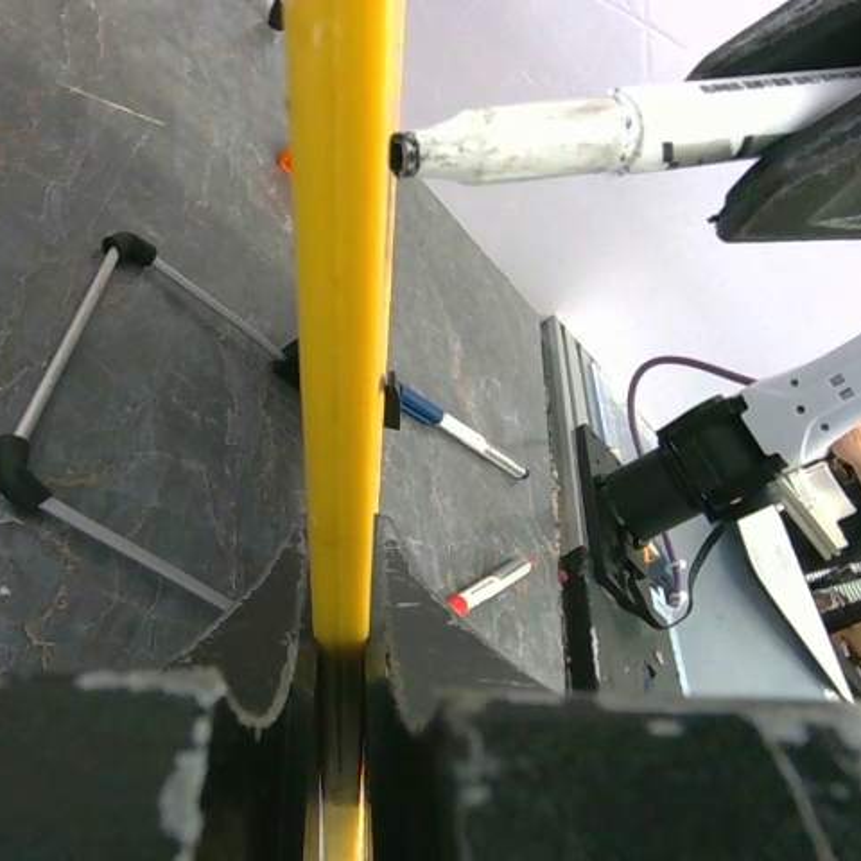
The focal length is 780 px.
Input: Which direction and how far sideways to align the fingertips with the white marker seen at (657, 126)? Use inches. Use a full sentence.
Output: The off-center distance of the white marker seen at (657, 126) from the gripper centerline is 1.5 inches to the right.
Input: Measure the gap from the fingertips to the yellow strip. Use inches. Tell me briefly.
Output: Distance from the fingertips to the yellow strip: 3.6 inches.
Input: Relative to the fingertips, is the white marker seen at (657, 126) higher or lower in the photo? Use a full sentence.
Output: In the photo, the white marker seen at (657, 126) appears higher than the fingertips.
